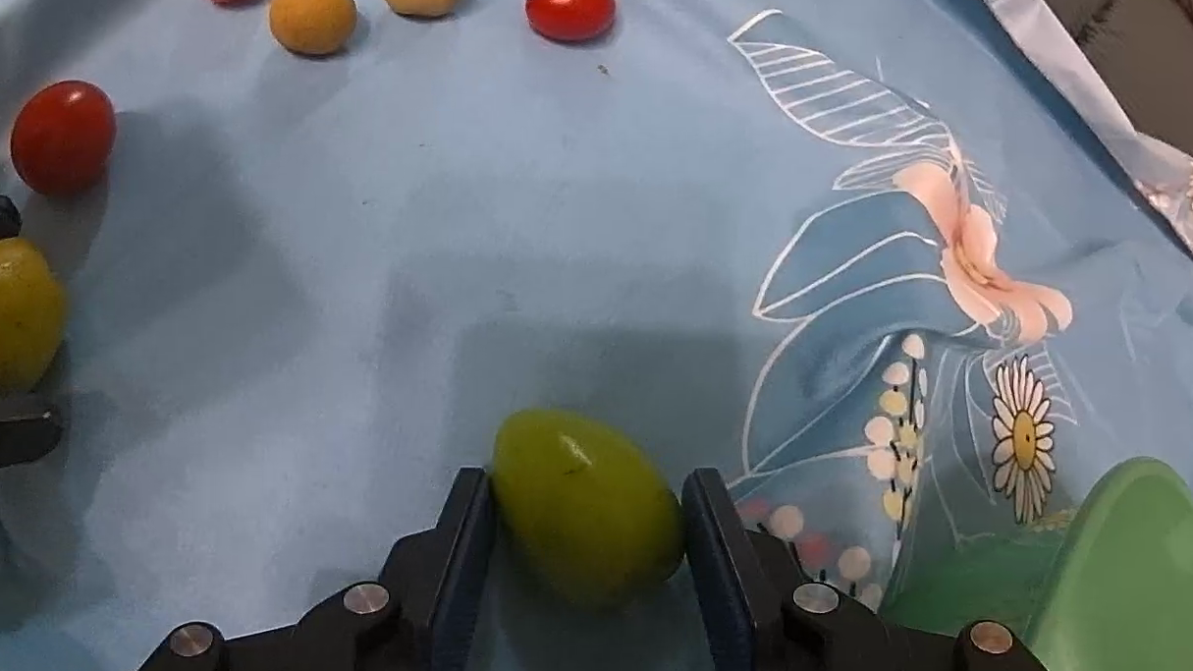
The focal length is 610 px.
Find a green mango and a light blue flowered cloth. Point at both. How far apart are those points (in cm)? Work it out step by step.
Green mango: at (589, 513), depth ≈ 10.4 cm
Light blue flowered cloth: at (873, 260), depth ≈ 16.8 cm
Gap in the image plane ≈ 10.1 cm
Depth gap = 16.8 − 10.4 = 6.4 cm
Distance = √(gap in the image plane² + depth gap²) = √(10.1² + 6.4²) = 12.0 cm
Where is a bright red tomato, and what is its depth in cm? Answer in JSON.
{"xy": [568, 3], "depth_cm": 17.8}
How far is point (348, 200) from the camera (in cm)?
14.4
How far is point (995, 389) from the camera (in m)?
0.200
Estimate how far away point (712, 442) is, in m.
0.152
